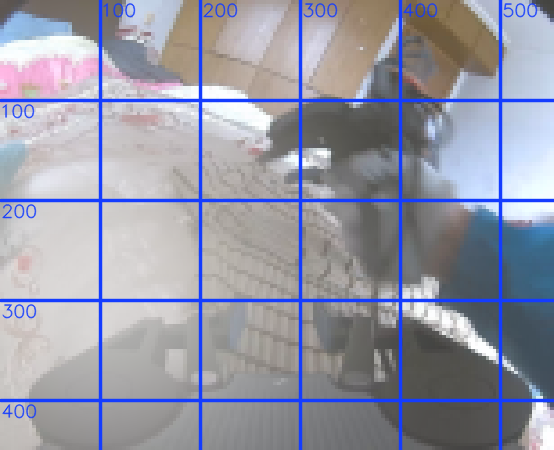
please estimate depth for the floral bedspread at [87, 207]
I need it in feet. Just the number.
0.6
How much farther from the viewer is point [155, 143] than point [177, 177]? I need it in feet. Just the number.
0.4
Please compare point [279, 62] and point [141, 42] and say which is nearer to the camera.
point [141, 42]
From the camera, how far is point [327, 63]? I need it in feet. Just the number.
5.6
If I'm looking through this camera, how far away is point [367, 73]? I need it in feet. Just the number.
5.8
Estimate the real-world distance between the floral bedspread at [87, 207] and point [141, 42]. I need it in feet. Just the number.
4.6
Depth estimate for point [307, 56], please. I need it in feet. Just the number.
5.5
